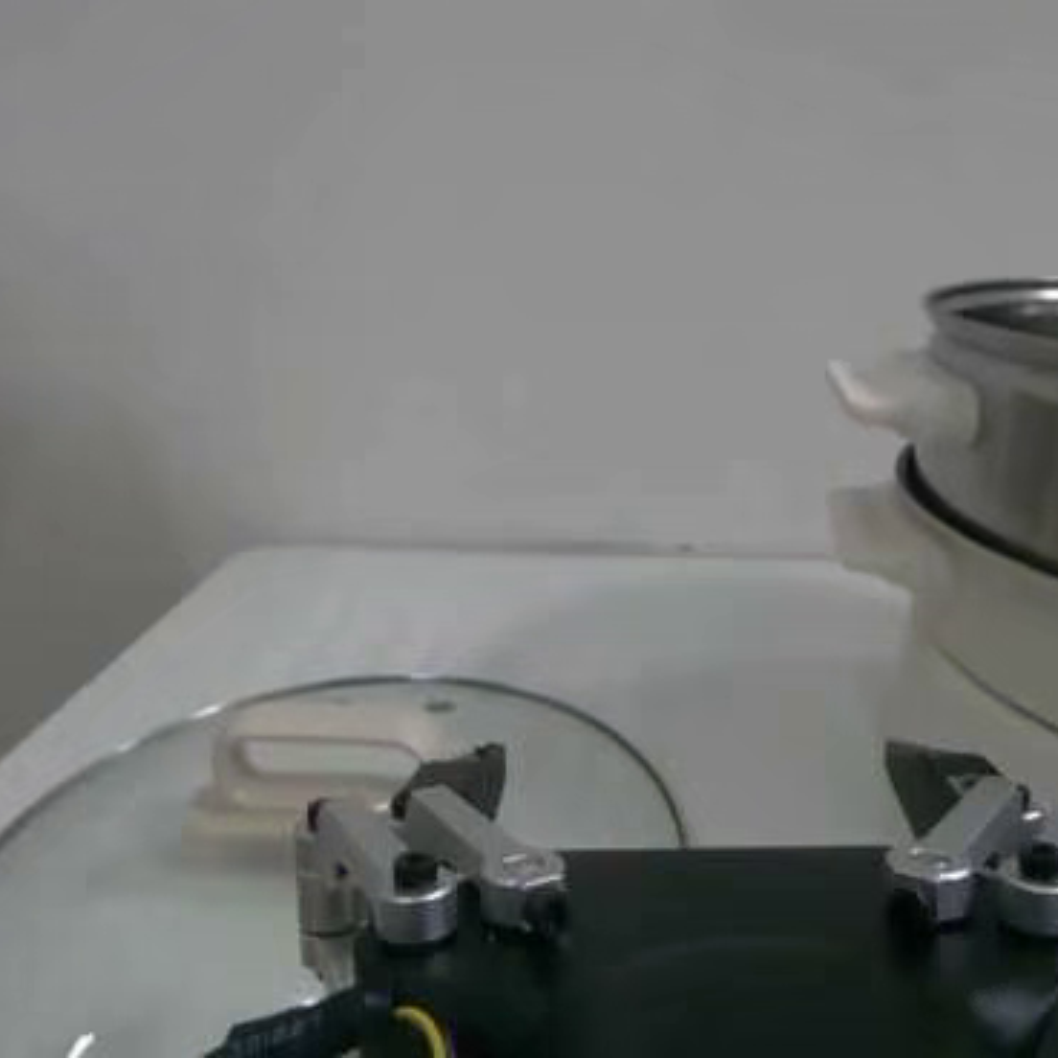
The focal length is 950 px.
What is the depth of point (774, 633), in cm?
58.5
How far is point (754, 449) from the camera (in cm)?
67.7
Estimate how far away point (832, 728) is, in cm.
49.0
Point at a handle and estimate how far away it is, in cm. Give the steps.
Position in the image: (901, 392)
Endpoints: (833, 391), (980, 400)
Size in pixels = sqrt((980 - 833)^2 + (400 - 391)^2) = 147 px
Real size ≈ 5.1 cm
Depth = focal length * real size / size in pixels = 950 * 5.1 / 147 = 33.0 cm
